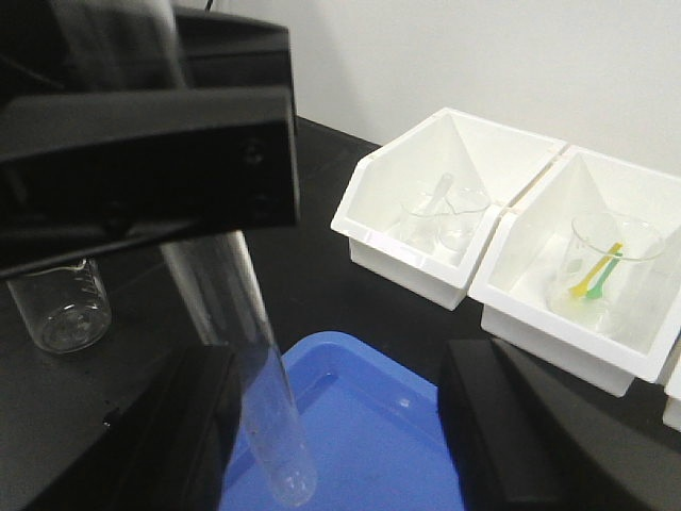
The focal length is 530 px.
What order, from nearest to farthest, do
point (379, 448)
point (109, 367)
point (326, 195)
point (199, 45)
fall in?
point (199, 45)
point (379, 448)
point (109, 367)
point (326, 195)

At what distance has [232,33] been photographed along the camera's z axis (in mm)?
132

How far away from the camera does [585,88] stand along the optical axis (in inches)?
24.00

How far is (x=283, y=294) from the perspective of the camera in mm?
550

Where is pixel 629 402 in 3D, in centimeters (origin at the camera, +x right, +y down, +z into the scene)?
(24.3, 13.4, 45.3)

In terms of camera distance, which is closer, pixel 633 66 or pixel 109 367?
pixel 109 367

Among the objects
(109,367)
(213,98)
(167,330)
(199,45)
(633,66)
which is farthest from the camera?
(633,66)

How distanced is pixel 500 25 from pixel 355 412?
483 mm

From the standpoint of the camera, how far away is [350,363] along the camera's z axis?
45.2 cm

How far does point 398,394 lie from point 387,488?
71mm

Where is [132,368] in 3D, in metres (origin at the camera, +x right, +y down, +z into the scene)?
(-0.187, 0.110, 0.471)

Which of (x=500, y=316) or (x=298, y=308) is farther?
(x=298, y=308)

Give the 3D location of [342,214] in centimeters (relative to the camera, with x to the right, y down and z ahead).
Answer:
(-0.1, -3.2, 54.7)

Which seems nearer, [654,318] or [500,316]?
[654,318]

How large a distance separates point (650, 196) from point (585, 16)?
0.207 meters

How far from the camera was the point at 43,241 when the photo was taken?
0.303 ft

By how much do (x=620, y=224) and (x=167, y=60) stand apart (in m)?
0.585

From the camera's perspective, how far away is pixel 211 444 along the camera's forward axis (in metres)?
0.088

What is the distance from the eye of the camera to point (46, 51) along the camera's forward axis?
0.344 feet

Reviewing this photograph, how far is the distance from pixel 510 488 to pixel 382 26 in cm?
73.6

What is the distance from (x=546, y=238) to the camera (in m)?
0.595

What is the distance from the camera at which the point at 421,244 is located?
61.2 centimetres

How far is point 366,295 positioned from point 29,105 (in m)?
0.475
